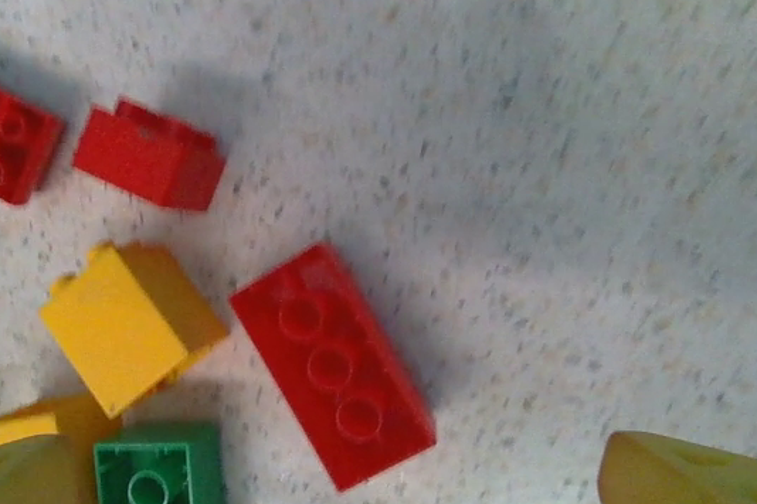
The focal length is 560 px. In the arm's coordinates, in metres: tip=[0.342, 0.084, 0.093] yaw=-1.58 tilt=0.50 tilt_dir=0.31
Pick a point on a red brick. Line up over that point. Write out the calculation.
Red brick: pixel (331, 364)
Spot straight below the gripper: (373, 384)
Gap right in the picture ≈ -0.012 m
Gap up in the picture ≈ 0.005 m
Picture right, in the arm's axes = (cos(yaw), sin(yaw)) = (cos(-1.58), sin(-1.58)) = (-0.009, -1.000)
Picture up, in the arm's axes = (-sin(yaw), cos(yaw)) = (1.000, -0.009)
Move = gap right × picture right + gap up × picture up = -0.012 × (-0.009, -1.000) + 0.005 × (1.000, -0.009) = (0.005, 0.012) m
Target = tip + move = (0.342, 0.084) + (0.005, 0.012) = (0.347, 0.096) m
Length of the move = √(0.005² + 0.012²) = 0.013 m
Lined up already (within 0.02 m)? 0.013 < 0.02, so yes
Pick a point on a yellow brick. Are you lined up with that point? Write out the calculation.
Yellow brick: pixel (131, 322)
Spot straight below the gripper: (373, 384)
Gap right in the picture ≈ -0.067 m
Gap up in the picture ≈ 0.017 m
Picture right, in the arm's axes = (cos(yaw), sin(yaw)) = (cos(-1.58), sin(-1.58)) = (-0.009, -1.000)
Picture up, in the arm's axes = (-sin(yaw), cos(yaw)) = (1.000, -0.009)
Move = gap right × picture right + gap up × picture up = -0.067 × (-0.009, -1.000) + 0.017 × (1.000, -0.009) = (0.018, 0.067) m
Target = tip + move = (0.342, 0.084) + (0.018, 0.067) = (0.360, 0.151) m
Length of the move = √(0.018² + 0.067²) = 0.069 m
Lined up (within 0.02 m)? 0.069 ≥ 0.02, so no
